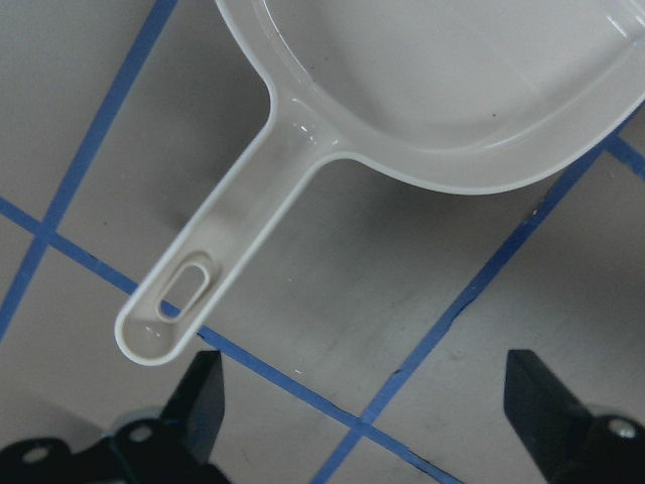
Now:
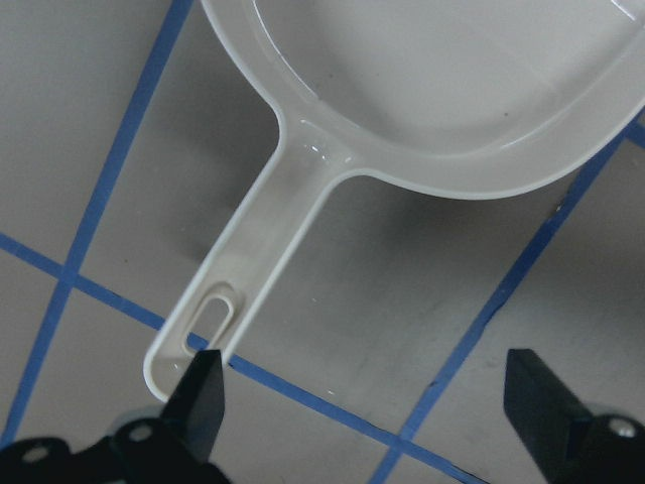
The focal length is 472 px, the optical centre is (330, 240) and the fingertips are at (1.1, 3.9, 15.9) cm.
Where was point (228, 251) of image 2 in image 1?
[208, 221]
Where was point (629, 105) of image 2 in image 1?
[612, 117]
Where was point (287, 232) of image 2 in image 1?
[269, 208]
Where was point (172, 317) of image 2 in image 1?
[148, 279]
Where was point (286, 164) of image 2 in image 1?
[274, 141]
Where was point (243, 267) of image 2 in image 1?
[222, 238]
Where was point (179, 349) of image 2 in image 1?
[152, 312]
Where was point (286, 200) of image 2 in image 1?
[271, 176]
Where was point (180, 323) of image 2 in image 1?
[154, 288]
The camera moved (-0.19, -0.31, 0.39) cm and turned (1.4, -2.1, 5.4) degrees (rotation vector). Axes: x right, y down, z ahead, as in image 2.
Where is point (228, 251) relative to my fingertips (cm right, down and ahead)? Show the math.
In image 1: (208, 221)
Lens distortion: small
Without the rotation = (208, 221) rotated by (-1.4, 2.1, -5.4) degrees = (226, 243)
Shift in y = 243 - 251 = -8 px, too small to triangulate
Depth by eye ≈ 20.0 cm
Right of the camera = (x - centre x) * depth / focal length = (228 - 330) * 20.0 / 472 = -4.3 cm
Down from the camera = (y - centre y) * depth / focal length = (251 - 240) * 20.0 / 472 = 0.5 cm
Offset = (right, down, depth) - fingertips = (-4.3, 0.5, 20.0) - (1.1, 3.9, 15.9) = (-5.4, -3.4, 4.1) cm
Would closing now pinch that exact spot? no
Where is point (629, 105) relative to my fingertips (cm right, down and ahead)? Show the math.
In image 1: (612, 117)
Lens distortion: small
Without the rotation = (612, 117) rotated by (-1.4, 2.1, -5.4) degrees = (621, 99)
Shift in x = 621 - 629 = -8 px, too small to triangulate
Depth by eye ≈ 21.2 cm
Right of the camera = (x - centre x) * depth / focal length = (629 - 330) * 21.2 / 472 = 13.4 cm
Down from the camera = (y - centre y) * depth / focal length = (105 - 240) * 21.2 / 472 = -6.1 cm
Offset = (right, down, depth) - fingertips = (13.4, -6.1, 21.2) - (1.1, 3.9, 15.9) = (12.3, -10.0, 5.3) cm
Would closing now pinch that exact spot? no
